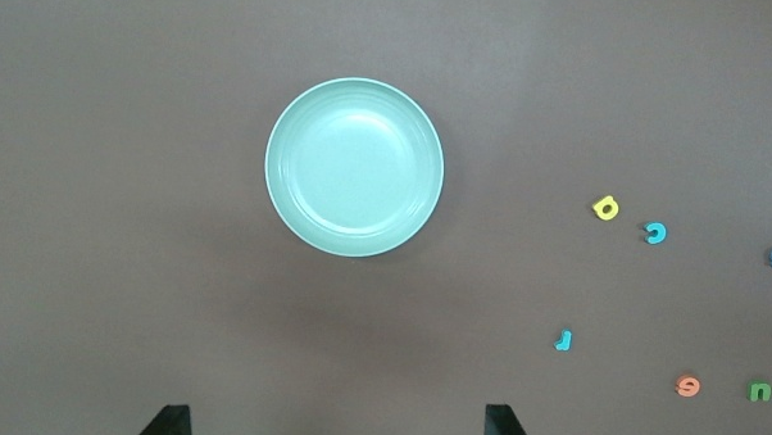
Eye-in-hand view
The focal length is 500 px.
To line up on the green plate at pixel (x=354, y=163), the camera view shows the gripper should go up.
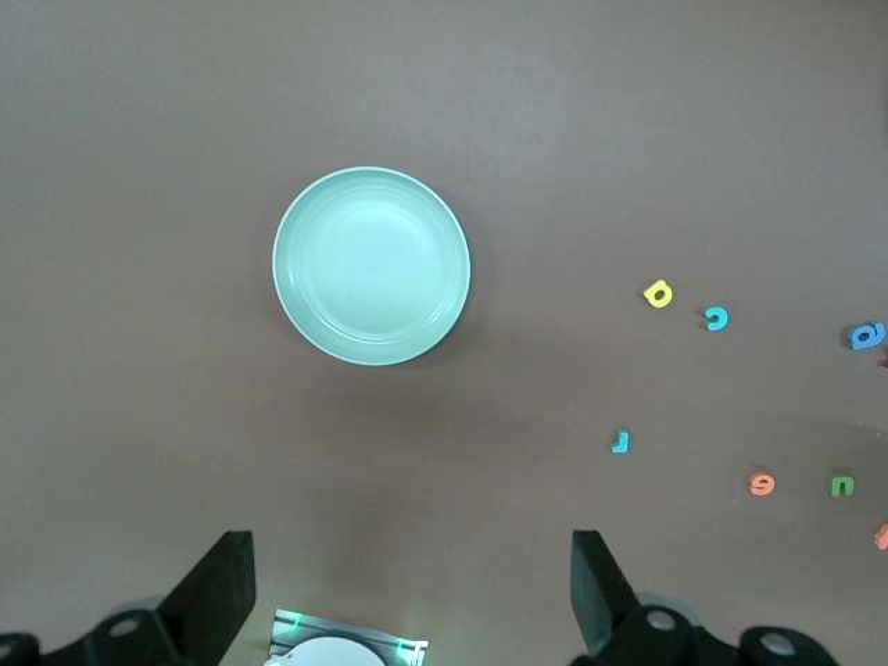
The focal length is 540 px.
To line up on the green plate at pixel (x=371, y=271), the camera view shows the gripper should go up.
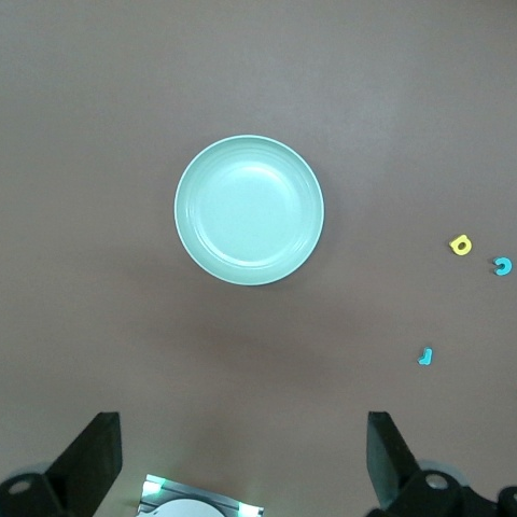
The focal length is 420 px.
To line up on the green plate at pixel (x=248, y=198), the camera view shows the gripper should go up.
